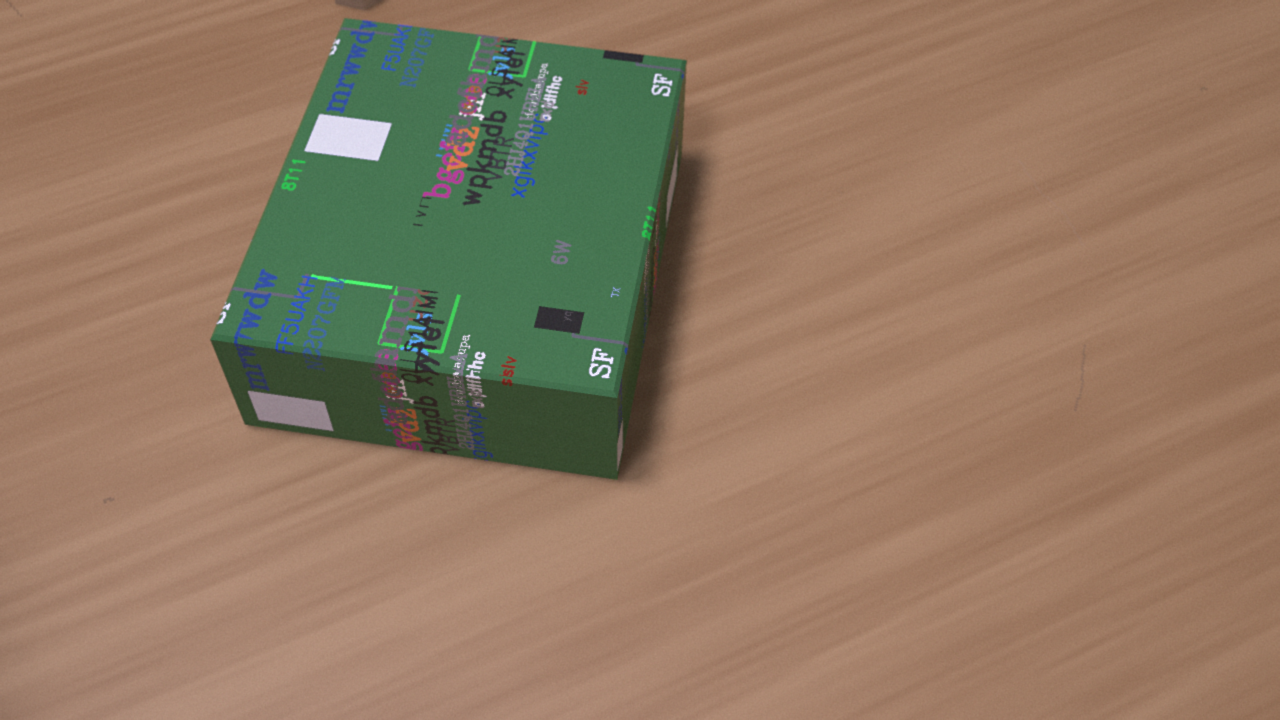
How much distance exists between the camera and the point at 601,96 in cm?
27.6

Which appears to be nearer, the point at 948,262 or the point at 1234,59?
the point at 948,262

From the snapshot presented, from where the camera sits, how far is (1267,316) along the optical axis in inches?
11.19

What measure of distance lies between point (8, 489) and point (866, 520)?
0.157m

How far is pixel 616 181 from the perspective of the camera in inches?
10.38

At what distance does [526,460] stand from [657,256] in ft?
0.165

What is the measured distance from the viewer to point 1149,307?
28.5cm

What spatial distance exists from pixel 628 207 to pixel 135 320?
0.336 ft

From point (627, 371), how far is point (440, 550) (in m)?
0.046

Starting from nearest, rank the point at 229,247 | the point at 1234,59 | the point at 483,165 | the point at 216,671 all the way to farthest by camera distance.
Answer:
the point at 216,671, the point at 483,165, the point at 229,247, the point at 1234,59

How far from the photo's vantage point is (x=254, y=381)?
25.2cm

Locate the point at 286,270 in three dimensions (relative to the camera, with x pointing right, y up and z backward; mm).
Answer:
(-63, 16, -251)

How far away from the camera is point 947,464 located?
0.864ft

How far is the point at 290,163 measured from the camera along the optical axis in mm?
265

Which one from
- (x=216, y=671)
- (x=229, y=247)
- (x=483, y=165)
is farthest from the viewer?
(x=229, y=247)

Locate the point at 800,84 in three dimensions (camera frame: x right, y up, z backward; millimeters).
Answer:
(37, 63, -320)

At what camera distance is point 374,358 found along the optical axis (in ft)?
0.788

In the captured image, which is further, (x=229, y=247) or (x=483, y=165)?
(x=229, y=247)

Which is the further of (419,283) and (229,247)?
(229,247)

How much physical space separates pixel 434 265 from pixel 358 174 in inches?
1.06

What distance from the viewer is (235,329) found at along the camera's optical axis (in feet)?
0.797

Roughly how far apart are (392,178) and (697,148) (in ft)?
0.247

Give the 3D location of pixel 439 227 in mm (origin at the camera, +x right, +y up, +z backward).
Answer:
(-37, 24, -257)
